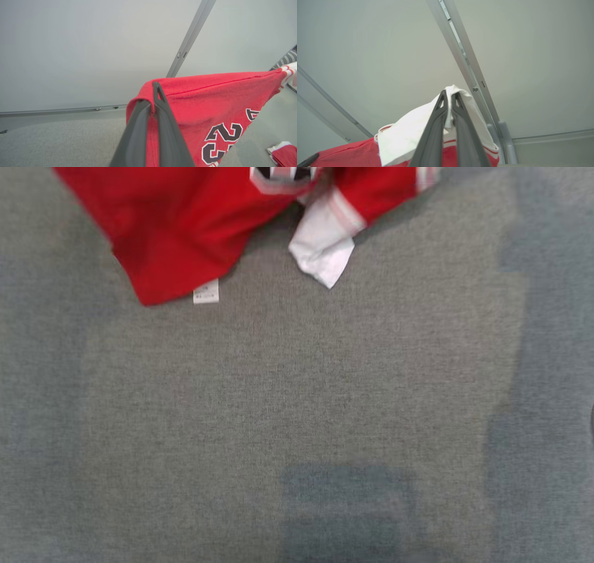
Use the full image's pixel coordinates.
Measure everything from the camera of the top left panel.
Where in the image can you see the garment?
(208, 101)

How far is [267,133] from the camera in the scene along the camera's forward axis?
495mm

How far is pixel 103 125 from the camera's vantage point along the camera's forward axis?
0.365 metres

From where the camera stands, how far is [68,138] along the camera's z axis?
301 millimetres

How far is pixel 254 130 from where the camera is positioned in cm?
48.3

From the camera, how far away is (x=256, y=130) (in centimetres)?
48.7

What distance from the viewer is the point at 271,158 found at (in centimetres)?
38.7

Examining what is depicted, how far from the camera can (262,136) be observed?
1.550 ft

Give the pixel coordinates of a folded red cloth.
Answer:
(284,154)
